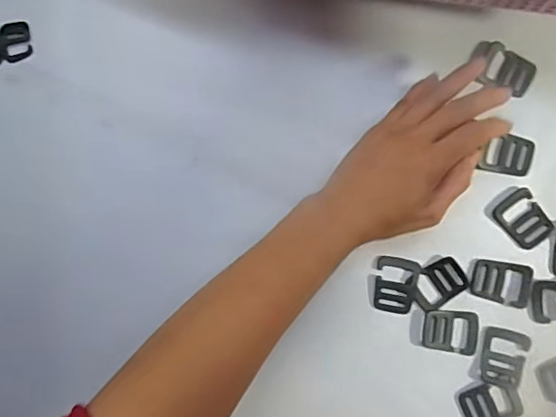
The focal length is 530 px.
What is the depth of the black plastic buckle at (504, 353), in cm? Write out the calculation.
Edge pixels: (509, 329), (498, 385)
Physical size ≈ 4.4 cm
Size in pixels = √((509 - 498)² + (385 - 329)²) = 57 px
Distance from the camera = focal length × physical size / size in pixels = 530 × 4.4 / 57 = 40.9 cm
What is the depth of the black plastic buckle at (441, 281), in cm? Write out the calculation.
Edge pixels: (415, 301), (462, 269)
Physical size ≈ 4.5 cm
Size in pixels = √((462 - 415)² + (301 - 269)²) = 57 px
Distance from the camera = focal length × physical size / size in pixels = 530 × 4.5 / 57 = 41.8 cm
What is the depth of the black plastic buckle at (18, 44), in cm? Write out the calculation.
Edge pixels: (12, 22), (19, 62)
Physical size ≈ 3.4 cm
Size in pixels = √((19 - 12)² + (62 - 22)²) = 41 px
Distance from the camera = focal length × physical size / size in pixels = 530 × 3.4 / 41 = 44.0 cm
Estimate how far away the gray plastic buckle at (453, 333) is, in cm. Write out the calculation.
Edge pixels: (421, 332), (478, 332)
Physical size ≈ 4.5 cm
Size in pixels = 478 - 421 = 57 px
Distance from the camera = focal length × physical size / size in pixels = 530 × 4.5 / 57 = 41.8 cm
